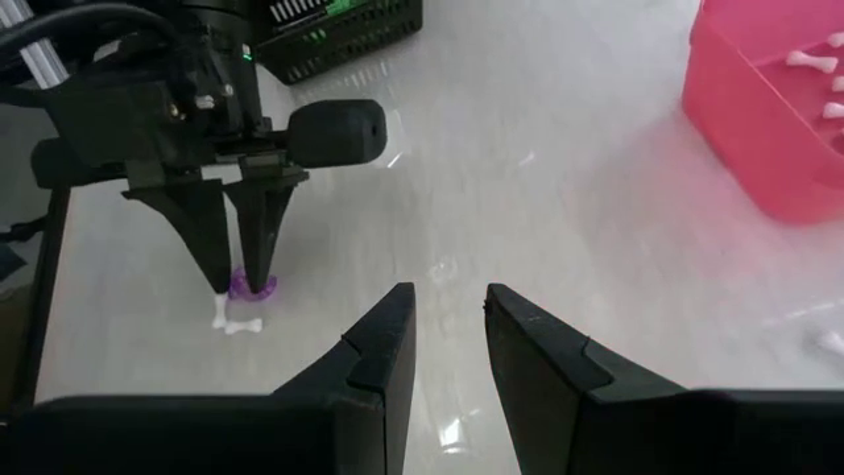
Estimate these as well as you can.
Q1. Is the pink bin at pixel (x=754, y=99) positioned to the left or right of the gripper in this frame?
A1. I'm going with right.

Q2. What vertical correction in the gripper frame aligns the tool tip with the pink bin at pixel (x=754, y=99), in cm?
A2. Move the gripper 4.5 centimetres up.

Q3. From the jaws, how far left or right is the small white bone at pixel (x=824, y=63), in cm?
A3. 23.6 centimetres right, approximately.

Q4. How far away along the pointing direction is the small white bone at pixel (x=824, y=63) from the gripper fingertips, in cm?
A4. About 18.6 centimetres, forward only.

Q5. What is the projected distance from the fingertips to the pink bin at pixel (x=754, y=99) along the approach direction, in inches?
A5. 4.8 inches more.

